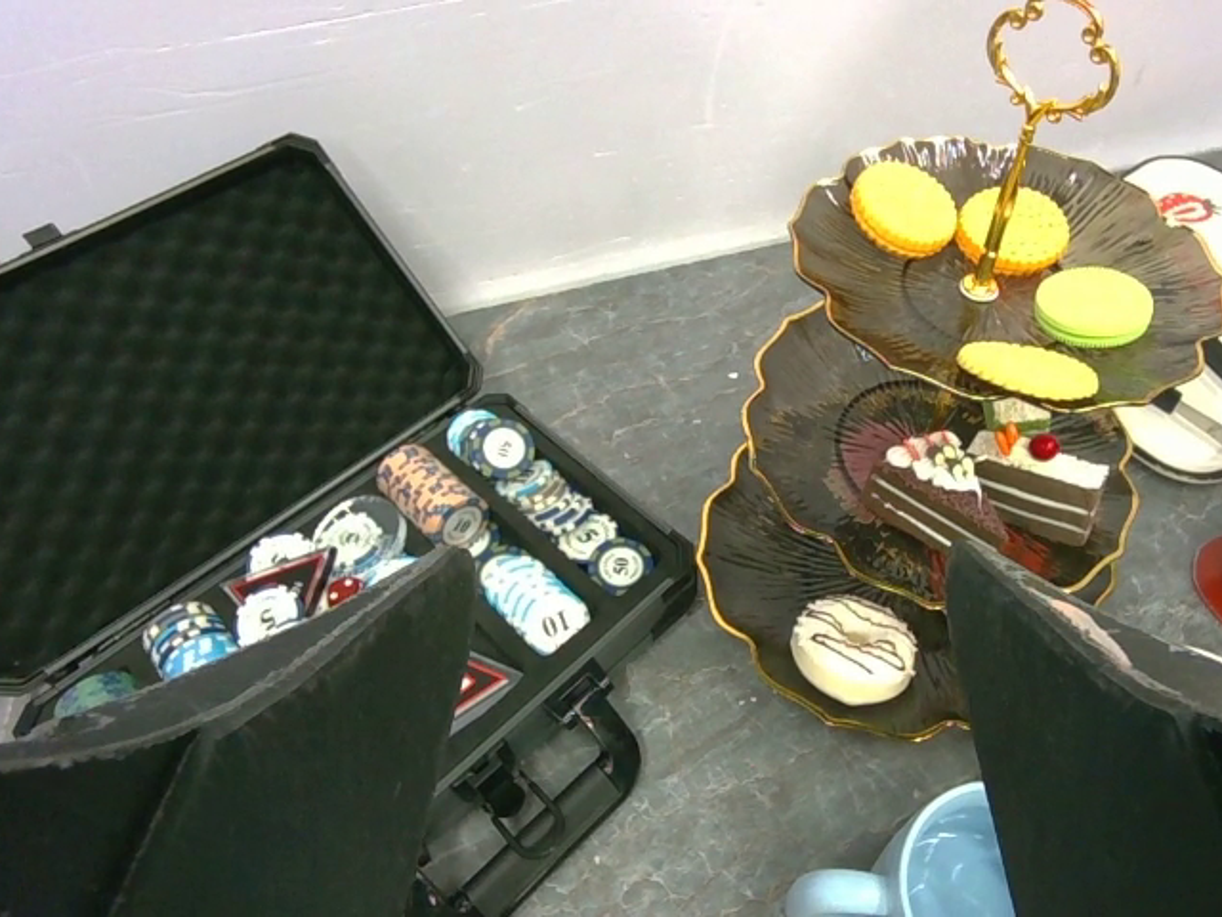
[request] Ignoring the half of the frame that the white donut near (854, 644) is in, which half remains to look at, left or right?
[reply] Left
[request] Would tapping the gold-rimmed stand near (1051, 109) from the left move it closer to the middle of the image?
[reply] No
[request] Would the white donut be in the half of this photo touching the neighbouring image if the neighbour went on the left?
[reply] No
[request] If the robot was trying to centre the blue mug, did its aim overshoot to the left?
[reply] Yes
